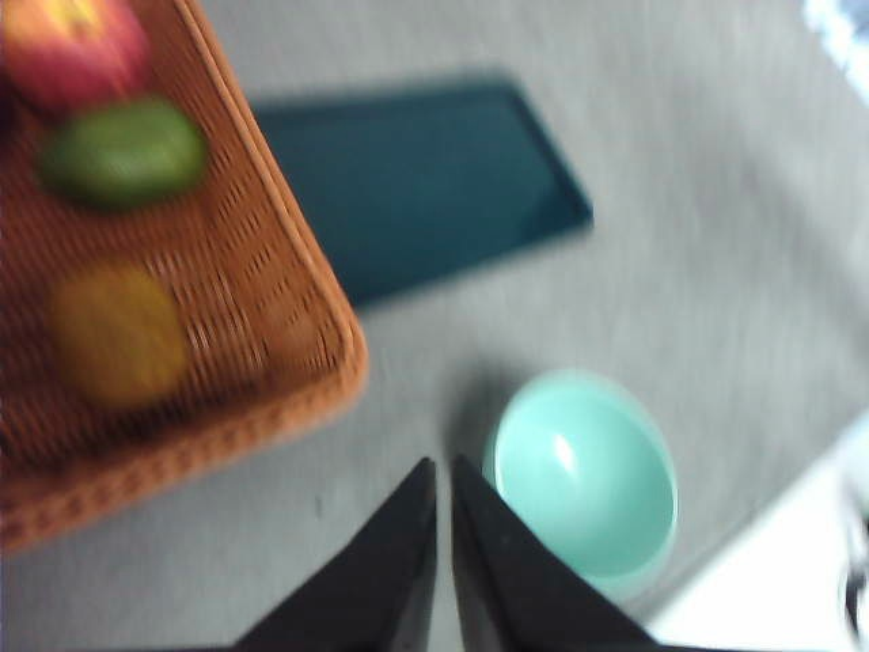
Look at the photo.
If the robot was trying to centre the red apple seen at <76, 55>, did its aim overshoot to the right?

yes

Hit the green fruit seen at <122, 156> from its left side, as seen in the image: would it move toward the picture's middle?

yes

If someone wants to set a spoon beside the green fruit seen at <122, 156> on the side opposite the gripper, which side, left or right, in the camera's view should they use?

left

